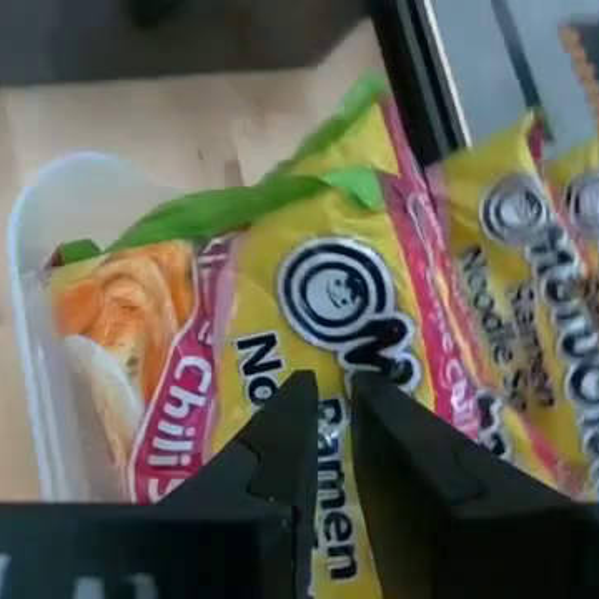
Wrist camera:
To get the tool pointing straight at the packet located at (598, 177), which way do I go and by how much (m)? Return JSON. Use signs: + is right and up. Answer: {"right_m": 0.087, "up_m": 0.034}
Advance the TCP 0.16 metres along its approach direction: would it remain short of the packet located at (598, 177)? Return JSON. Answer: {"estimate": false}
